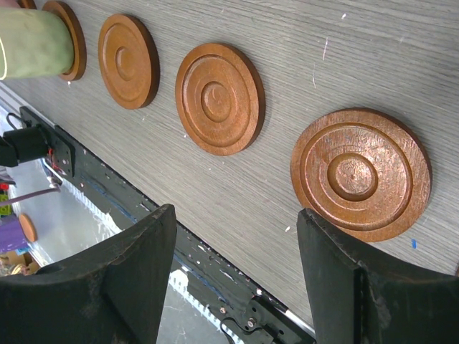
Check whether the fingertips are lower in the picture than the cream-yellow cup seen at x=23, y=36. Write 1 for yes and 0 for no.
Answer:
1.
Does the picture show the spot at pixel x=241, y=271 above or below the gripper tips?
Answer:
Below.
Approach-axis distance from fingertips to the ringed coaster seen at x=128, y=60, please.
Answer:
~26.3 centimeters.
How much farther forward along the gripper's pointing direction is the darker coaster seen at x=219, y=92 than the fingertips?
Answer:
~17.6 centimeters.
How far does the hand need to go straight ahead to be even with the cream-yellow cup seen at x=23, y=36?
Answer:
~29.7 centimeters.
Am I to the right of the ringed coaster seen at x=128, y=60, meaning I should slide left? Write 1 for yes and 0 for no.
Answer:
1
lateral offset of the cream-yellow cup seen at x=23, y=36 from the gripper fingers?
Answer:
26.8 centimeters left.
